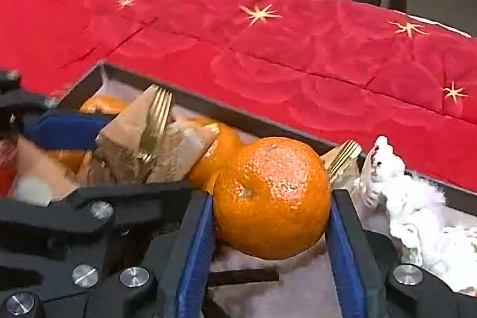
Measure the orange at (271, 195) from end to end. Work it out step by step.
True size: about 3.6 cm
Edges: (271, 137), (271, 260)
Size in pixels = 260 - 137 = 123 px
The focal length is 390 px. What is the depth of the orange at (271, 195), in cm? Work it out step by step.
Distance = focal length * true size / size in pixels = 390 * 3.6 / 123 = 11.4 cm
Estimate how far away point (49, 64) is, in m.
0.293
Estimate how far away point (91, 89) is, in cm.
22.9
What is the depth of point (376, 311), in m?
0.071
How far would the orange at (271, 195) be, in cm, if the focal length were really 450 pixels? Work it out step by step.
Distance = focal length * true size / size in pixels = 450 * 3.6 / 123 = 13.2 cm
